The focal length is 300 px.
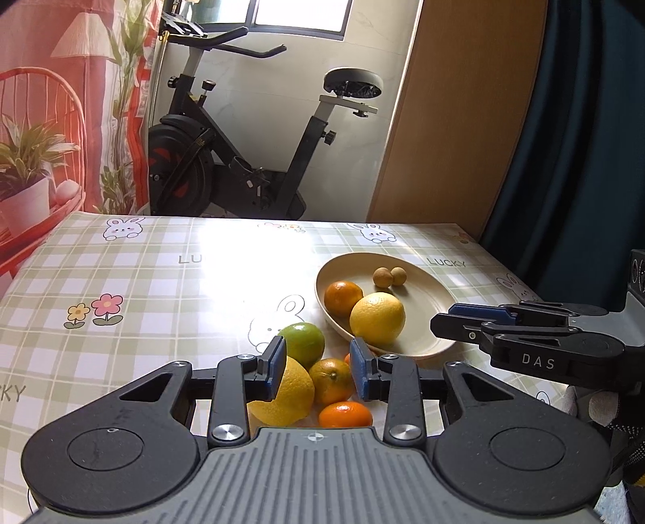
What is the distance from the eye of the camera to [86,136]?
516 millimetres

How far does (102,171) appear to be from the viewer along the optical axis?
0.675 m

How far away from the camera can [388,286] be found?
41.0 centimetres

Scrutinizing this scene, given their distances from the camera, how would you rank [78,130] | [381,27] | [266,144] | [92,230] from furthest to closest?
[266,144], [381,27], [78,130], [92,230]

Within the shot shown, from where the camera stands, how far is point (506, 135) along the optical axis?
566 mm

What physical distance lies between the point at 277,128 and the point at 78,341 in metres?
1.266

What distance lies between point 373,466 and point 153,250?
0.427m

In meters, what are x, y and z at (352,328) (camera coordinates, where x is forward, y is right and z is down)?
(0.307, 0.037, 0.058)

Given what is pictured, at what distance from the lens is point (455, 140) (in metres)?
0.609

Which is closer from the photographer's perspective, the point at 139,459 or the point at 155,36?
the point at 139,459

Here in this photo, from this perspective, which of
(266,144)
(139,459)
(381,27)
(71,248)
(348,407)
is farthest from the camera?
(266,144)

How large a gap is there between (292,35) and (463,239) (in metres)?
1.085

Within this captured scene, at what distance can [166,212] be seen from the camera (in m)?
1.206

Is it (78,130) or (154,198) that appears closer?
(78,130)

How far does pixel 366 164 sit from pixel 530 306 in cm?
131.0

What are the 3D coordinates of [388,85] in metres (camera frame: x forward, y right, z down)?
(1.071, 0.302, -0.785)

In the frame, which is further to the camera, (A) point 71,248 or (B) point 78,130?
(B) point 78,130

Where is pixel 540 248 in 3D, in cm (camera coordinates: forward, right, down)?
(54.9, 51.3, -5.3)

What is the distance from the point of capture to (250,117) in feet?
4.090

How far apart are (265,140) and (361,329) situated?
1.245 metres

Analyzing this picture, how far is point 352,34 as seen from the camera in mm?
951

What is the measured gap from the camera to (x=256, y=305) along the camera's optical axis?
34.3 cm

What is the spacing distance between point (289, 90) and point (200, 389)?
135.9 centimetres
